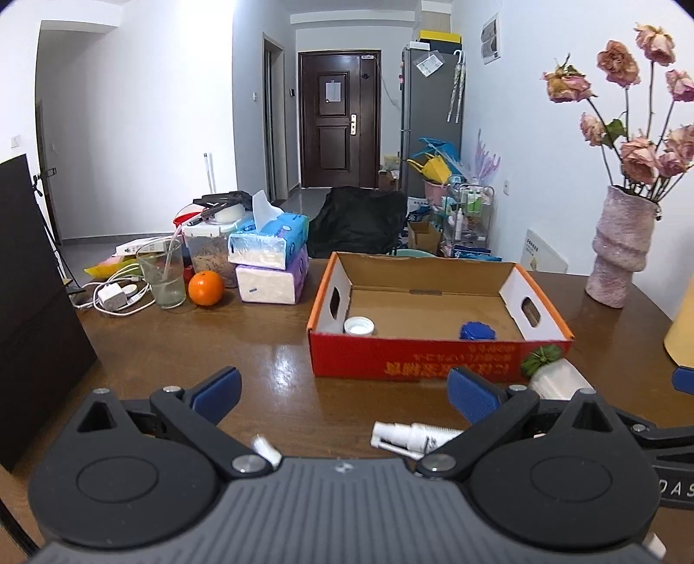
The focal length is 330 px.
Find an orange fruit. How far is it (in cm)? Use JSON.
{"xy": [206, 286], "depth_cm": 51.8}
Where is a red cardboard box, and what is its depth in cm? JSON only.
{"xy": [417, 302], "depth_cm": 54.9}
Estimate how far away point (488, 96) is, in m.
1.888
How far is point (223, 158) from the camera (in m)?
2.539
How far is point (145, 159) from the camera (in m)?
2.547
